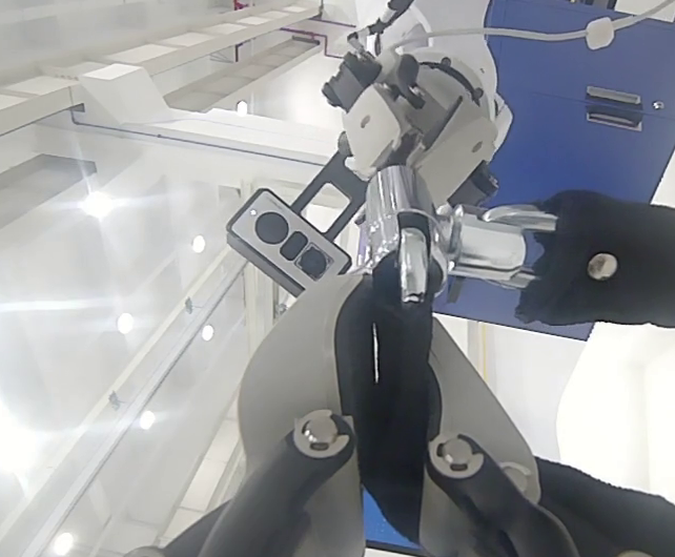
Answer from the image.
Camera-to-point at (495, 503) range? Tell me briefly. About 0.07 m.
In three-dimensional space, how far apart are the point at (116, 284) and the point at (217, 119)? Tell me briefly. Around 1.52 m, point to point.
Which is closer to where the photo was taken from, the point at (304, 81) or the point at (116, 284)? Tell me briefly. The point at (116, 284), I think.
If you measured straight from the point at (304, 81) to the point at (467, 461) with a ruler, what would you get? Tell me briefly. Estimated: 6.02 m.
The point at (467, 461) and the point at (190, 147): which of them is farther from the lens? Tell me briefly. The farther one is the point at (190, 147).
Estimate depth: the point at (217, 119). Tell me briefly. 3.90 m or so.
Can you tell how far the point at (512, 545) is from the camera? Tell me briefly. The depth is 0.07 m.
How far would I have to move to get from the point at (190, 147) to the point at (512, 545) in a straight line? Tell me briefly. Around 3.97 m, point to point.
